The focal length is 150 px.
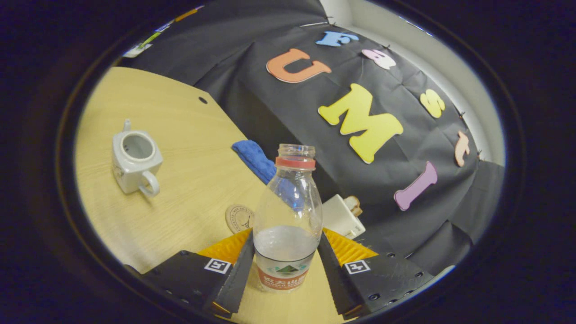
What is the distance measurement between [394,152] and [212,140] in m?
0.745

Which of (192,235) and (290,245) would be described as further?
(192,235)

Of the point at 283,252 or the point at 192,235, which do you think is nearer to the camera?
the point at 283,252

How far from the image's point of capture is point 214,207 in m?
0.236

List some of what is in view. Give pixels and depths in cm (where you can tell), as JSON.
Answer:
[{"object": "coaster", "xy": [239, 219], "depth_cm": 25.5}, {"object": "uncapped water bottle", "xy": [288, 215]}, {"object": "open teapot", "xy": [134, 162]}, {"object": "tabletop", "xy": [179, 203], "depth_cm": 17.7}]

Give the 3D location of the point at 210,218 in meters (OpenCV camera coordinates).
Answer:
(-0.137, 0.106, 0.209)

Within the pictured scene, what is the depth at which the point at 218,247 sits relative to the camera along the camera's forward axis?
8.5 cm

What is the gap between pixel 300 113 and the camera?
622 millimetres

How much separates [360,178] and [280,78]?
0.701m

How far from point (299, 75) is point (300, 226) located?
799 millimetres

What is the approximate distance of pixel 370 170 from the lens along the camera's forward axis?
1.847 feet

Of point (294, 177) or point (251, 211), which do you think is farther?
point (251, 211)

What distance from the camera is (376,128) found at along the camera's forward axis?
55.7cm

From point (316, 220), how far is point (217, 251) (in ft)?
0.270

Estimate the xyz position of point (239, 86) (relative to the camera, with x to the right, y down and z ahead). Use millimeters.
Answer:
(-289, -520, 675)

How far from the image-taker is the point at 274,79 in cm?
64.5

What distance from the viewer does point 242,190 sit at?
0.347m

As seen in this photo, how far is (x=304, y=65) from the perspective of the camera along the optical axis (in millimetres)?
625
